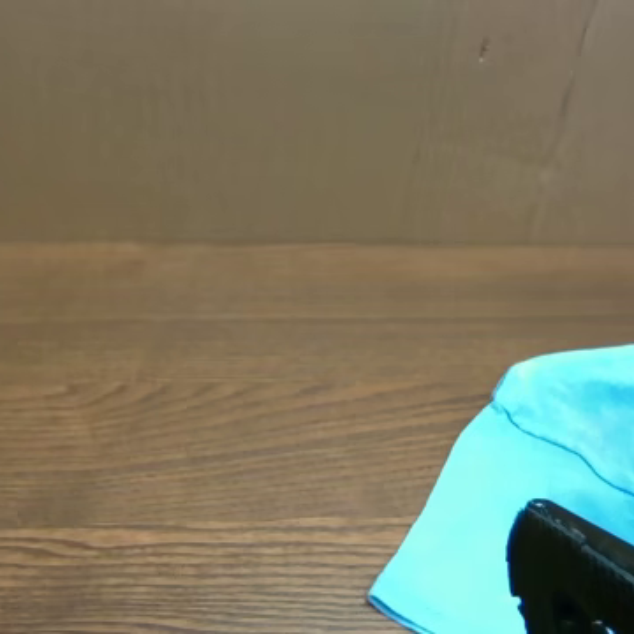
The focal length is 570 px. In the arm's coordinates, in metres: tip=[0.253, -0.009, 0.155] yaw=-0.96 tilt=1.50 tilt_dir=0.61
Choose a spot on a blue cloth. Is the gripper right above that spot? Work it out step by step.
Blue cloth: pixel (608, 421)
Where the gripper would land: below the image
Offset right in the image ≈ 0.234 m
Offset up in the image ≈ 0.212 m
Image right, in the arm's axes = (cos(yaw), sin(yaw)) = (cos(-0.96), sin(-0.96)) = (0.574, -0.819)
Image up, in the arm's axes = (-sin(yaw), cos(yaw)) = (0.819, 0.574)
Move = offset right × image right + offset up × image up = 0.234 × (0.574, -0.819) + 0.212 × (0.819, 0.574) = (0.308, -0.070) m
Goal = tip + move = (0.253, -0.009) + (0.308, -0.070) = (0.561, -0.079) m
Length of the move = √(0.308² + (-0.070)²) = 0.316 m
Lined up (within 0.02 m)? 0.316 ≥ 0.02, so no
